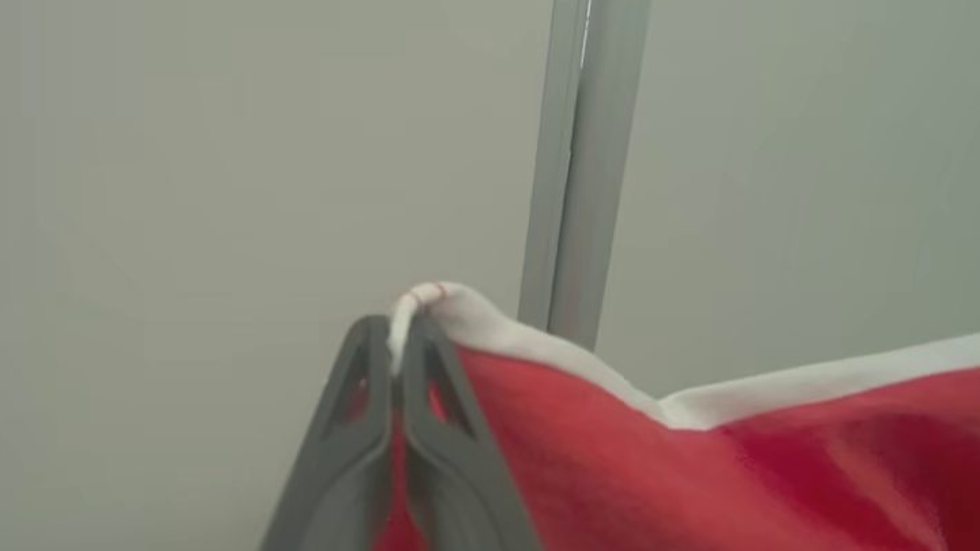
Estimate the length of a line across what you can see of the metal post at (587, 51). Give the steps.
Physical span ≈ 6.3 cm
Edge pixels: (548, 47), (643, 58)
Apparent span = √((643 - 548)² + (58 - 47)²) = 96 px
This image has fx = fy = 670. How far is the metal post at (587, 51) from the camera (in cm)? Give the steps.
Distance from the camera = focal length · physical span / apparent span = 670 · 6.3 / 96 = 44.0 cm
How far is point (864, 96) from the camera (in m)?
0.479
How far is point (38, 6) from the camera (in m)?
0.330
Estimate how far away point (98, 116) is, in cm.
35.4
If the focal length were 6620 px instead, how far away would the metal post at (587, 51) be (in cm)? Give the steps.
Distance from the camera = focal length · physical span / apparent span = 6620 · 6.3 / 96 = 434.4 cm
